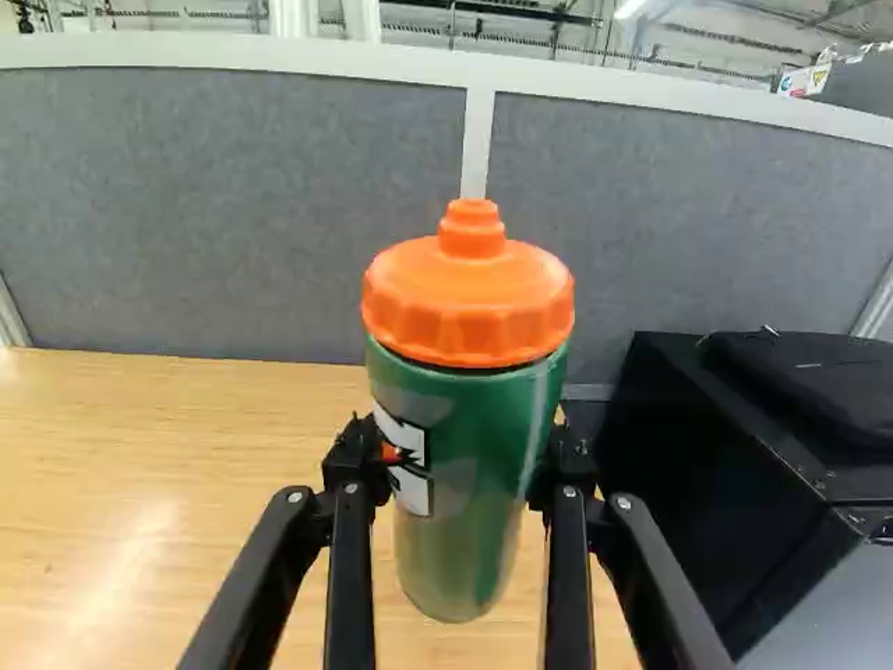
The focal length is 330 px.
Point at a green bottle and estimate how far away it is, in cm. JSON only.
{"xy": [466, 306], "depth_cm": 8.5}
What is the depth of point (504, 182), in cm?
54.6
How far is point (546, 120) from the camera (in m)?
0.508
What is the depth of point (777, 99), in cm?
49.5
